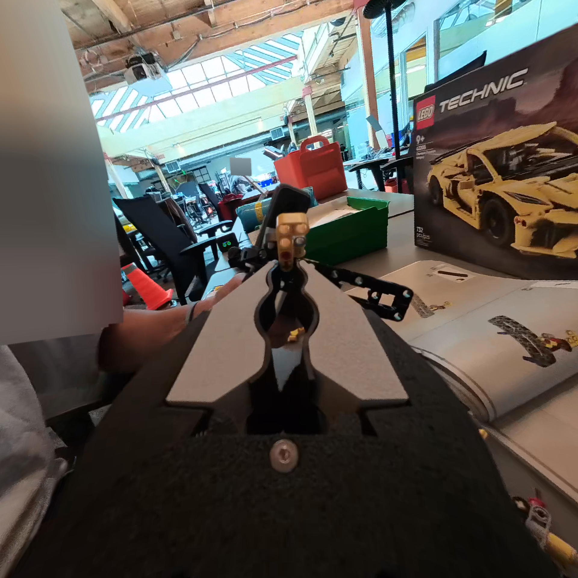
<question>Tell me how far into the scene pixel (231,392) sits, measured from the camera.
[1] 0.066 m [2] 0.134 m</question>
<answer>1</answer>
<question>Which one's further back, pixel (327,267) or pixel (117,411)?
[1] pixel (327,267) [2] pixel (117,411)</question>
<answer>1</answer>
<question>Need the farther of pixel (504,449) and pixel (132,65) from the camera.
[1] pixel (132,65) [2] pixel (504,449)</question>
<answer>1</answer>
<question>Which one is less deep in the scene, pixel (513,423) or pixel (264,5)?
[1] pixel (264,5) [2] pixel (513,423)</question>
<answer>2</answer>
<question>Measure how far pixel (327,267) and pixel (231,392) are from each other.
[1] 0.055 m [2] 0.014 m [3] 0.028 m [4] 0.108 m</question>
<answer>4</answer>
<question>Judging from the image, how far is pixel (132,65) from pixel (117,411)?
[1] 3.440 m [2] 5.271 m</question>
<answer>2</answer>
